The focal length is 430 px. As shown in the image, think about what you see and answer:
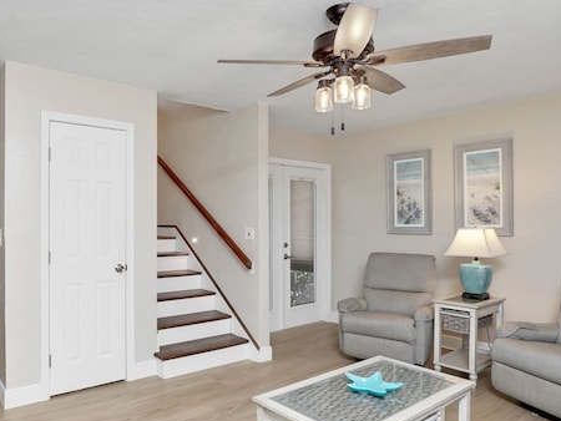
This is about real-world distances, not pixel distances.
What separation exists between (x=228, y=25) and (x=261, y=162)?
1.81 m

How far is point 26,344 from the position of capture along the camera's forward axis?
9.67 ft

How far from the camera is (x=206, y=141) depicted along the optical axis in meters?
4.75

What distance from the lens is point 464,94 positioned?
12.8 ft

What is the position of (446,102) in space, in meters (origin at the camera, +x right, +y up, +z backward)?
(1.53, 1.00, -4.17)

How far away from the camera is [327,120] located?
4.83m

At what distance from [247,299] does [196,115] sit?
2.16 metres

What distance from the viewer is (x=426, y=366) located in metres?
3.97

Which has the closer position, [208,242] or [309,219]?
[208,242]

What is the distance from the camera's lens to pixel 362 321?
4.00 metres

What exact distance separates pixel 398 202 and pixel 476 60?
215 cm

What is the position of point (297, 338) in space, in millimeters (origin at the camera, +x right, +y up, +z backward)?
(180, -1447, -4896)

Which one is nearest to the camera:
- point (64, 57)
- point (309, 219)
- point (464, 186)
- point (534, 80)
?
point (64, 57)

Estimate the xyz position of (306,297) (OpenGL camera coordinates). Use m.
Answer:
(0.31, -1.11, -5.54)

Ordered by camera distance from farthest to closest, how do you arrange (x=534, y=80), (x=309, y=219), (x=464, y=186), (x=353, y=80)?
(x=309, y=219) > (x=464, y=186) > (x=534, y=80) > (x=353, y=80)

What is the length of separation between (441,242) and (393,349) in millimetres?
1400

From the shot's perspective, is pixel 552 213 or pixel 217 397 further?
pixel 552 213

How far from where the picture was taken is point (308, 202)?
559 cm

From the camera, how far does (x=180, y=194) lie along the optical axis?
5085mm

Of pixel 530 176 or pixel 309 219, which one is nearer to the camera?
pixel 530 176

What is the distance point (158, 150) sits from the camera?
561 centimetres

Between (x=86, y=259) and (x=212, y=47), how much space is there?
6.09 ft

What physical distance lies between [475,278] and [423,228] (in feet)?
3.32
